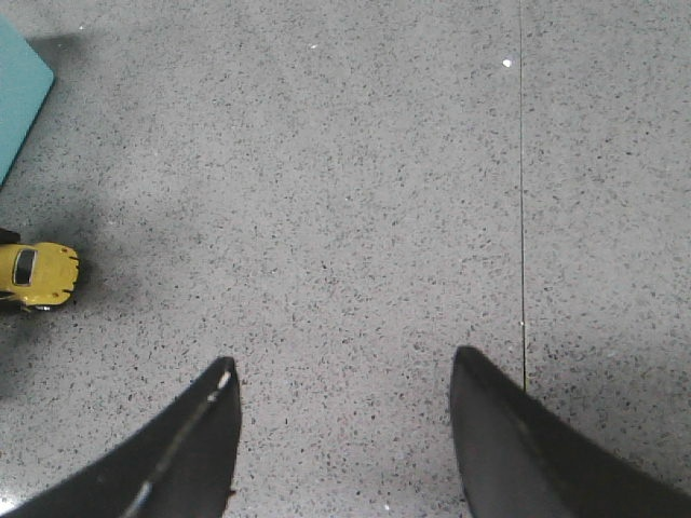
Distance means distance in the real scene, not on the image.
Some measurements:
the spot at (400, 40) ↔ the spot at (428, 140) distance ... 9.7 cm.
the spot at (146, 200) distance from viewpoint ... 40.4 cm.
the spot at (400, 40) camera depth ... 40.4 cm.
